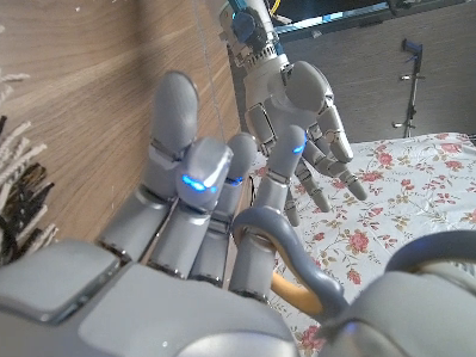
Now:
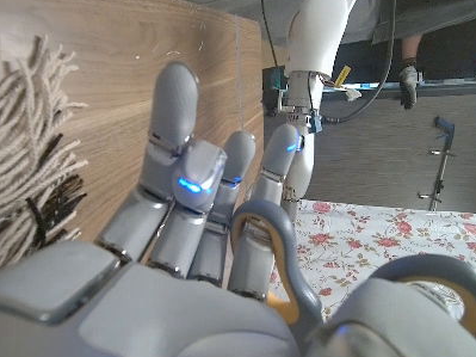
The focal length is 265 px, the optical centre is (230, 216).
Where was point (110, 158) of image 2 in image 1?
[72, 137]
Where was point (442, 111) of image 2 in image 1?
[408, 33]
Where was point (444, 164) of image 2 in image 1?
[414, 88]
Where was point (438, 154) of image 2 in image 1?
[408, 79]
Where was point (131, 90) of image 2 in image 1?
[79, 51]
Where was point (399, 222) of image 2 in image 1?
[379, 155]
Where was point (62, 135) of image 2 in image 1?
[6, 118]
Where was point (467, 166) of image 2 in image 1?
[436, 87]
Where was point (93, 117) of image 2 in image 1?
[40, 91]
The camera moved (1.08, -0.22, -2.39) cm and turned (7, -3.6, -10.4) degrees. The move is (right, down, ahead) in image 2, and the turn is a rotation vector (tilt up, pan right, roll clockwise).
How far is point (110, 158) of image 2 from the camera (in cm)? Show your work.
Match in image 1: (72, 137)
Lens distortion: small, but non-square pixels can throw off triangulation
Depth by eye ≈ 28.2 cm
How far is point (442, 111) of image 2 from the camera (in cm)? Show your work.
Match in image 1: (408, 33)
Lens distortion: small, but non-square pixels can throw off triangulation
Depth by eye ≈ 158.7 cm
